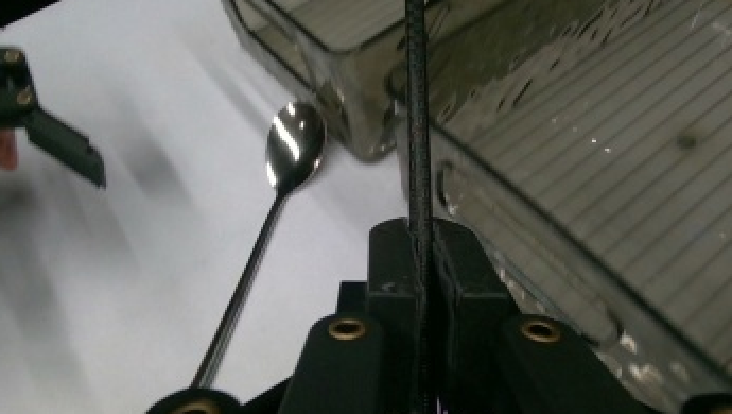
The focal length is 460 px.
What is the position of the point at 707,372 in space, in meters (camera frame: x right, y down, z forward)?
(0.086, 0.042, 0.113)

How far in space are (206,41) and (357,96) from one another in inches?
7.07

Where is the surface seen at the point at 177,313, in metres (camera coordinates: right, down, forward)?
(-0.092, 0.052, 0.223)

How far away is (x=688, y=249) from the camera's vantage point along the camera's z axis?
0.666ft

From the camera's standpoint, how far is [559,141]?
0.800ft

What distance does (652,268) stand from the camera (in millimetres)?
201

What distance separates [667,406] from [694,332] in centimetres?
6.2

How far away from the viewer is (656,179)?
223 millimetres

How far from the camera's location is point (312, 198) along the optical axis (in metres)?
0.246

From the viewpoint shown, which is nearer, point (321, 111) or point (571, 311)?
point (571, 311)

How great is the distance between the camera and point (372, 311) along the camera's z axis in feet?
0.243

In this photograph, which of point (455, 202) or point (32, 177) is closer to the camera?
point (455, 202)

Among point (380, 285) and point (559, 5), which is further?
point (559, 5)

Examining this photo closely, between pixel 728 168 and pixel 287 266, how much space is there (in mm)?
220

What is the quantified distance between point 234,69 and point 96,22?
14.4cm

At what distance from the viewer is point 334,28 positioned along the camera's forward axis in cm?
31.9

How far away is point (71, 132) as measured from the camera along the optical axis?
0.705 feet

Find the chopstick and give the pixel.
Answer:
[414, 94]
